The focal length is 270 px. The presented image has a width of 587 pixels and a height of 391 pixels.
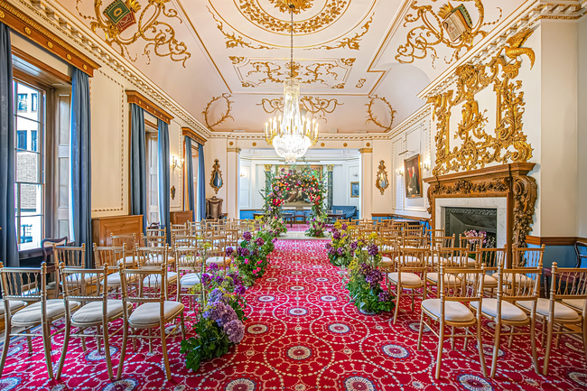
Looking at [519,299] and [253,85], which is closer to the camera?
[519,299]

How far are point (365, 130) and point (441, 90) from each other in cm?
525

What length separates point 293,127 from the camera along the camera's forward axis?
22.3 ft

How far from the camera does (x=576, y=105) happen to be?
14.0ft

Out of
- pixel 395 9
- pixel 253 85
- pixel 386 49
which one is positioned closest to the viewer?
pixel 395 9

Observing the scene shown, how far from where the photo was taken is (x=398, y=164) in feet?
37.4

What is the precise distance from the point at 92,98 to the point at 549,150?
794 cm

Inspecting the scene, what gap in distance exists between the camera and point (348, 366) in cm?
256

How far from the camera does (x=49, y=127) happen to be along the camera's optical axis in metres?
4.77

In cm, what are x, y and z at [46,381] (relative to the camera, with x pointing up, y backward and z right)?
(-157, -231, -209)

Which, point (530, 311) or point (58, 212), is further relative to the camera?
point (58, 212)

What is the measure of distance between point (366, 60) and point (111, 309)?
8537 millimetres

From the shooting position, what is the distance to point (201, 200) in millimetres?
11094

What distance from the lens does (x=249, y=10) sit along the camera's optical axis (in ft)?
19.7

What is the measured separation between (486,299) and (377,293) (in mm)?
1331

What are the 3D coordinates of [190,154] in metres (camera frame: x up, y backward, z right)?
(1.47, -9.93, -3.75)

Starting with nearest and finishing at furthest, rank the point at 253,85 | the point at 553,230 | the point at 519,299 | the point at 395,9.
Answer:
the point at 519,299
the point at 553,230
the point at 395,9
the point at 253,85

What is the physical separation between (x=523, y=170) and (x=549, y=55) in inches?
70.8

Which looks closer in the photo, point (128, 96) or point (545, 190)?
point (545, 190)

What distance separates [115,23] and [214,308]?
5.73 metres

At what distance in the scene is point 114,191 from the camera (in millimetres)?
5746

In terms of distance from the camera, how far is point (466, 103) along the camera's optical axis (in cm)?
601

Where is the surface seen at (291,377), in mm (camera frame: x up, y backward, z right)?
(-1588, -2398, -20)
